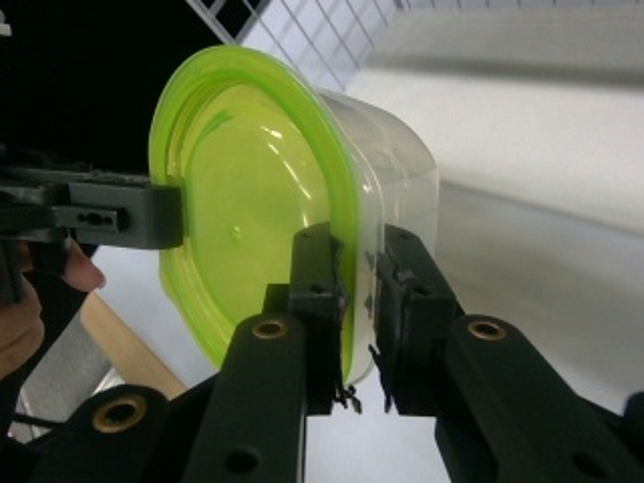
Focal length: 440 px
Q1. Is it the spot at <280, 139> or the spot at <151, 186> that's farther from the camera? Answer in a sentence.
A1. The spot at <151, 186> sits farther back.

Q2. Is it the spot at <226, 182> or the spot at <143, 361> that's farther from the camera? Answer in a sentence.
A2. The spot at <143, 361> sits farther back.

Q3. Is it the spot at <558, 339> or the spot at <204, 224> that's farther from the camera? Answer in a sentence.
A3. The spot at <558, 339> sits farther back.

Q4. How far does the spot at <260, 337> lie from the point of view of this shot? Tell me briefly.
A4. Estimated at 6.9 centimetres.

